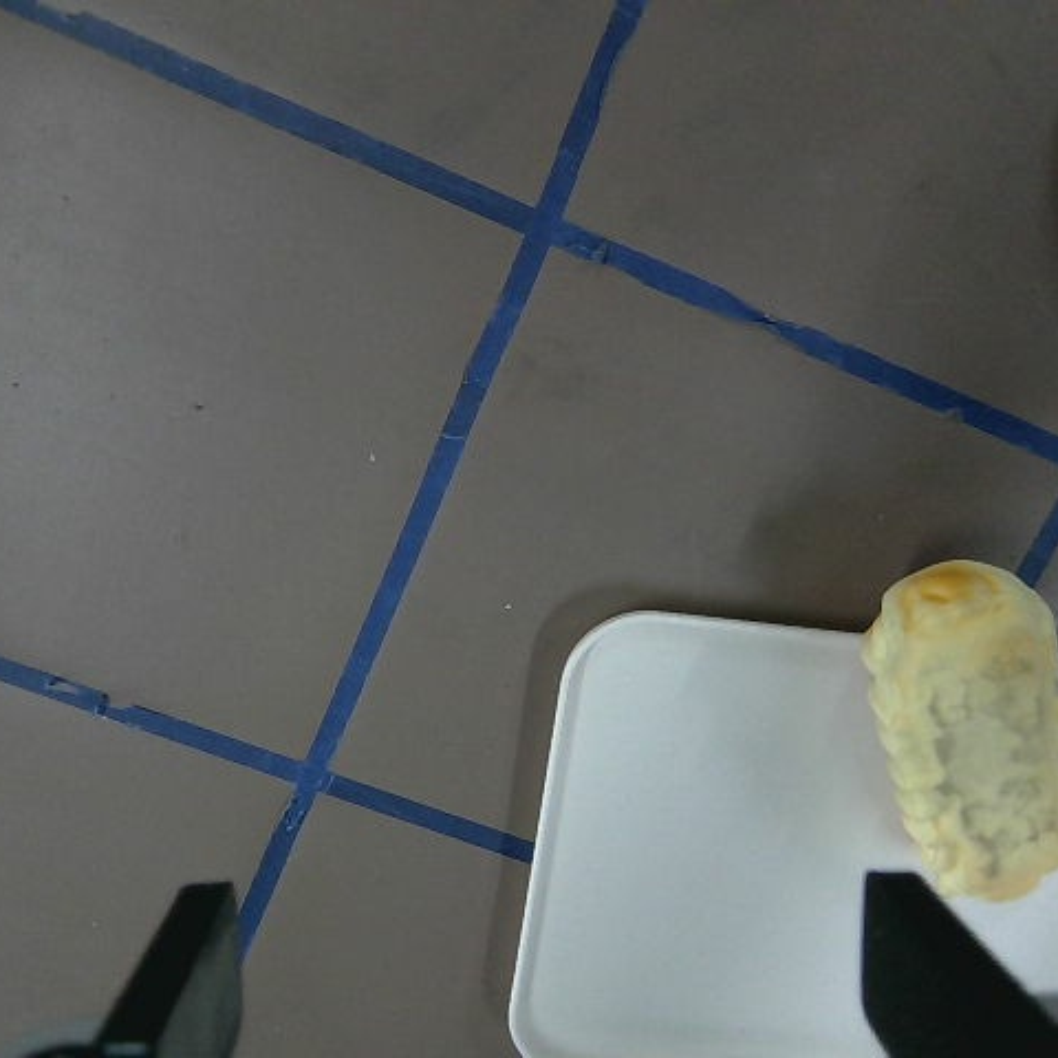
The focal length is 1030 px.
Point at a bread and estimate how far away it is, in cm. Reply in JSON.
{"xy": [975, 710], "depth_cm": 36.7}
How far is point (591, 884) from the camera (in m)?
0.436
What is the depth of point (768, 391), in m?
0.390
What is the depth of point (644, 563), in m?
0.405
